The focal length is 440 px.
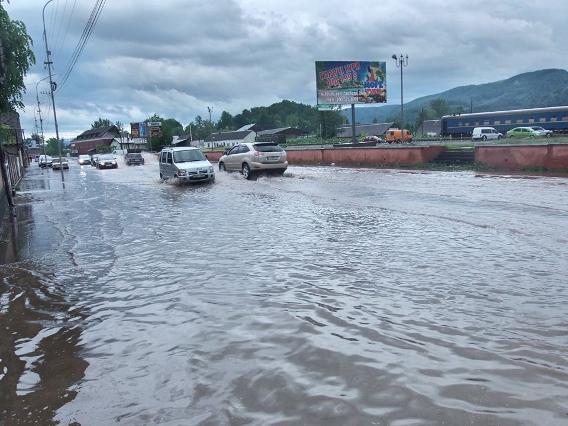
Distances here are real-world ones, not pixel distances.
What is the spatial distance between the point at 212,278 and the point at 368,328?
2.58 m

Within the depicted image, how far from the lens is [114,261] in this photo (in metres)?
7.46

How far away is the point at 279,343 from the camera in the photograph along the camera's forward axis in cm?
414

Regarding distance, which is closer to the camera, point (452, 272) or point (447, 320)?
point (447, 320)

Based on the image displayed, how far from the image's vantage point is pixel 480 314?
4527mm

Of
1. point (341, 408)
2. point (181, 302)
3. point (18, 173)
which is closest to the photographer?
point (341, 408)

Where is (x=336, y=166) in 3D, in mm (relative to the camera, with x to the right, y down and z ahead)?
(3262, -2893, 27531)

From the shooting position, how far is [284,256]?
23.2ft

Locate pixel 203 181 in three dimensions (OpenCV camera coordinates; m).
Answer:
(-3.52, -1.36, 19.28)

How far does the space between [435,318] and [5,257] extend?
7.84 meters

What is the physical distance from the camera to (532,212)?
10.0m

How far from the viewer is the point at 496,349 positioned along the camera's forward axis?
3.81 meters

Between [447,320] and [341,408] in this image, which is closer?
[341,408]

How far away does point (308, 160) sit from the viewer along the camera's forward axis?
102 feet

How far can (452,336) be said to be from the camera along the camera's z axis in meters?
4.07

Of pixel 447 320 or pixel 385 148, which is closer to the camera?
pixel 447 320

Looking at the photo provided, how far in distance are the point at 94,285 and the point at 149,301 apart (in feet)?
4.28

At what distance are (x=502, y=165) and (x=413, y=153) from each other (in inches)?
191

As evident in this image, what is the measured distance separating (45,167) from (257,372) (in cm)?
5874

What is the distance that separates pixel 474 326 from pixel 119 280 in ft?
15.4

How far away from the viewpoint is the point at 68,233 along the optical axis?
10.5 m

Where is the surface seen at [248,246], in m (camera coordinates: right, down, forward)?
(-0.64, 0.60, 7.90)

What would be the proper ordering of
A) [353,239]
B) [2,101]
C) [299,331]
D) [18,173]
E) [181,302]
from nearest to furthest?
[299,331] < [181,302] < [353,239] < [2,101] < [18,173]
